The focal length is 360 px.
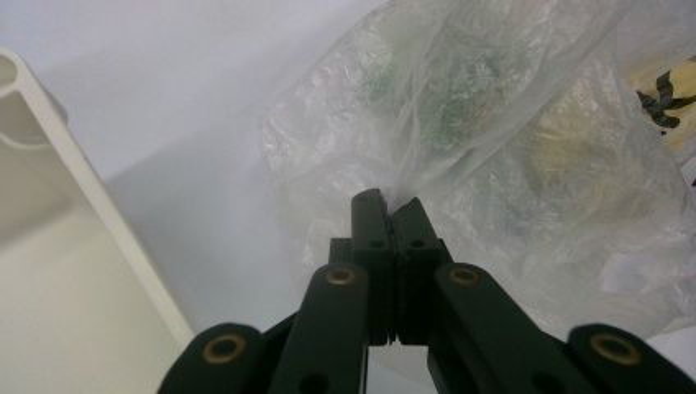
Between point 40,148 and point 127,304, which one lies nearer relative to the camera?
point 40,148

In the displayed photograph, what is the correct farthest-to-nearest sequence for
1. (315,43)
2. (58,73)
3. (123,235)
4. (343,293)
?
(315,43) > (58,73) > (123,235) > (343,293)

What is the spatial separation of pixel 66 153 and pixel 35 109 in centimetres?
1.7

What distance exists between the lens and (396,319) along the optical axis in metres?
0.083

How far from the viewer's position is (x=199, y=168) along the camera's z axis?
18.5 centimetres

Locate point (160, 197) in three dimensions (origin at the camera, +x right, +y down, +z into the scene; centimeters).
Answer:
(-9.3, 0.0, 17.6)

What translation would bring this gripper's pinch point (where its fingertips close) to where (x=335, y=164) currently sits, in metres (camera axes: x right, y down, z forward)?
(-0.015, -0.023, 0.055)

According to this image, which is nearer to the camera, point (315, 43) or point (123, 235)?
point (123, 235)

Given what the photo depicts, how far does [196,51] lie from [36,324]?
156mm

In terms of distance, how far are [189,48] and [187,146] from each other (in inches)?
2.52

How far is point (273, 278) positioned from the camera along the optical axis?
176 millimetres

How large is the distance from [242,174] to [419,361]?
0.132 m

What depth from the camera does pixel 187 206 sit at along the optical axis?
0.584ft

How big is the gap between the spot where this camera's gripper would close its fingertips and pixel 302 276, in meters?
0.077

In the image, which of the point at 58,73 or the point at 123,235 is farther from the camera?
the point at 58,73

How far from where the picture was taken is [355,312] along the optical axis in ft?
0.203

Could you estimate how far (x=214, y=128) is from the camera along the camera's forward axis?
0.194 m

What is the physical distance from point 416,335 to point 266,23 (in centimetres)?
21.3

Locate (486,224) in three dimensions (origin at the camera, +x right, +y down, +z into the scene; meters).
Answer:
(0.069, 0.013, 0.176)

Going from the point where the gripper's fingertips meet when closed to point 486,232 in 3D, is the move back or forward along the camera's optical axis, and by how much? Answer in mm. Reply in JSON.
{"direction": "forward", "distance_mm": 62}

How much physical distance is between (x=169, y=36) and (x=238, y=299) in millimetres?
156

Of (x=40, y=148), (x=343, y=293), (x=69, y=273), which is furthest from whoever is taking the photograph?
(x=69, y=273)

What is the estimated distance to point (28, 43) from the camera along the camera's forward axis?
0.618ft

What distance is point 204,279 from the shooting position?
0.169 m

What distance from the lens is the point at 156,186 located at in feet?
0.582

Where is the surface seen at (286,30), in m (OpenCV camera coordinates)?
(-0.040, -0.107, 0.227)

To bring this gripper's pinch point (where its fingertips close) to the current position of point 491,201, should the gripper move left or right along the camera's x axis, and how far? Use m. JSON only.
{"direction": "right", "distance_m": 0.062}
